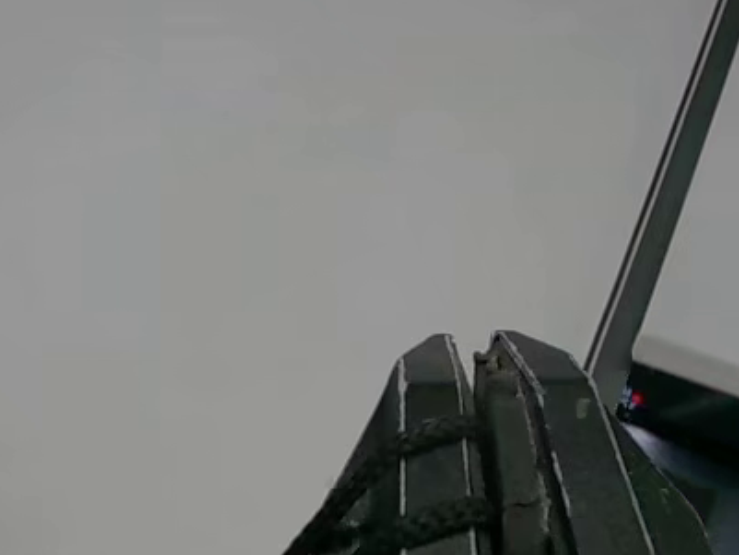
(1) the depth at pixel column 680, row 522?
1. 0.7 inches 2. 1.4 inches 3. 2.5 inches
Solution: 3. 2.5 inches
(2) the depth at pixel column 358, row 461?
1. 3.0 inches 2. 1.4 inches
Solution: 1. 3.0 inches
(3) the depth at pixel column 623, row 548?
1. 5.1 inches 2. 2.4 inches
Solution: 2. 2.4 inches
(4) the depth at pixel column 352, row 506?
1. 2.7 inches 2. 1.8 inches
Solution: 1. 2.7 inches
